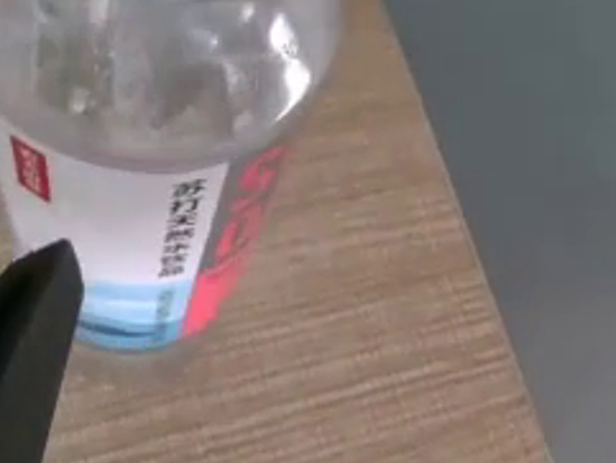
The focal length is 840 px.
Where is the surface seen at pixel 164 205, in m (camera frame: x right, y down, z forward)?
(-0.025, -0.004, 0.149)

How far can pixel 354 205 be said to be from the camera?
316mm

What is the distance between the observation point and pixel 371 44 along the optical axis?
1.128 ft

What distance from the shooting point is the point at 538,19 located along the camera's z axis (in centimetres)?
137.4

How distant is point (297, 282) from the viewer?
0.982 feet

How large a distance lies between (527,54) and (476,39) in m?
0.088

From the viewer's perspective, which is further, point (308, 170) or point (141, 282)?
point (308, 170)

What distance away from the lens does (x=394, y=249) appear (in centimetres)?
31.2

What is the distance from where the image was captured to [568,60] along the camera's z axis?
1.354 meters

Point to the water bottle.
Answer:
(149, 80)

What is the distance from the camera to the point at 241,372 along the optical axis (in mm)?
281

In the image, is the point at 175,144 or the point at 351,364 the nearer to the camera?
the point at 175,144

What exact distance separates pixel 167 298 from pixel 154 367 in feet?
0.315

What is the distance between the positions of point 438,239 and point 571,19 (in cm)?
119.3

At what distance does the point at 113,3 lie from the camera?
0.404 feet

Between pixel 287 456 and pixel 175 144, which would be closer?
pixel 175 144

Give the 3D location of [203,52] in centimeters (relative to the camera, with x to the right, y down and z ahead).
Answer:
(-1.6, -2.7, 13.0)

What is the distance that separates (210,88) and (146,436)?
0.164 meters
